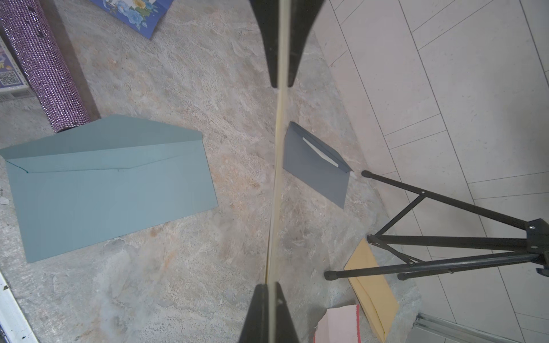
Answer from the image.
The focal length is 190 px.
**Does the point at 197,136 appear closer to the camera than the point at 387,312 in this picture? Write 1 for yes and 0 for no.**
1

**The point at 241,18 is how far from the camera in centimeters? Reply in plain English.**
Looks like 43.7 centimeters.

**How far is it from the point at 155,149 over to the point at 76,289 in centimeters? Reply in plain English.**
The distance is about 18.8 centimeters.

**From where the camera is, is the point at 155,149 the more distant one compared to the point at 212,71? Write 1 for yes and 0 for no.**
0

